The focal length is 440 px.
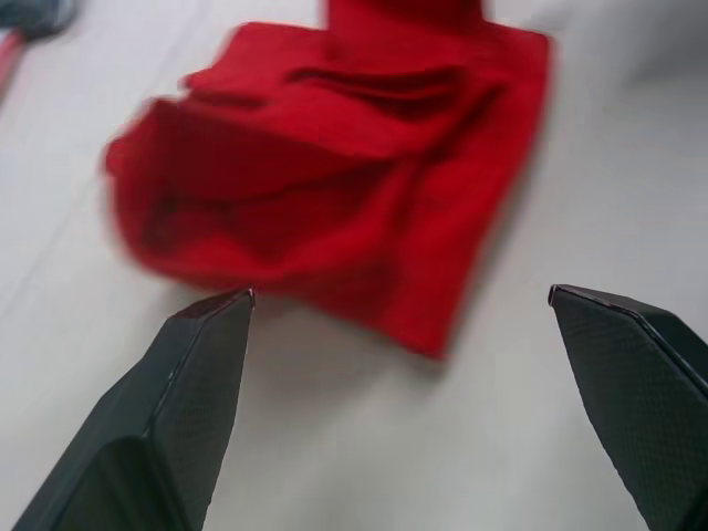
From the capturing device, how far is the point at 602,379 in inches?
3.17

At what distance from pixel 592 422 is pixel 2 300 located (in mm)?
305

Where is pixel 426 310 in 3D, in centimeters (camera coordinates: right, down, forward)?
(2.6, 1.7, 16.0)

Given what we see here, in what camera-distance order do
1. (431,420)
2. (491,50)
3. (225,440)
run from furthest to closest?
(491,50) > (431,420) > (225,440)

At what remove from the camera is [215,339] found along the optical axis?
7.6 centimetres

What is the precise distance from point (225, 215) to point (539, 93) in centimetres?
15.9

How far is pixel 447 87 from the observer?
0.194 meters

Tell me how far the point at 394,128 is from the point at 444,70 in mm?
40

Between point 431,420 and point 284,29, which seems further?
point 284,29

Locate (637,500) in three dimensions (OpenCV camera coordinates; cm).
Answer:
(4.7, 3.9, 7.1)

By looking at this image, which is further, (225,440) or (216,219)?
(216,219)

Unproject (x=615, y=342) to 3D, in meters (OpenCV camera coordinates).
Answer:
(0.047, 0.014, 0.077)

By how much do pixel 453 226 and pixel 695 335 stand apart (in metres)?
0.107

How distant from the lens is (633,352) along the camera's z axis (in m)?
0.072

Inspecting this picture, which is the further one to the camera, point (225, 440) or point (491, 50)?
point (491, 50)

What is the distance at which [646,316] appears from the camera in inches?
2.89

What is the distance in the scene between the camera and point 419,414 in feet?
0.483

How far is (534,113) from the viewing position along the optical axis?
205 millimetres

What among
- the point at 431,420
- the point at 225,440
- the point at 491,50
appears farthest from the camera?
the point at 491,50

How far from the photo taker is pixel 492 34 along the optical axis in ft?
0.728

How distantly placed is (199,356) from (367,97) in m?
0.164

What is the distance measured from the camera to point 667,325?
0.235ft
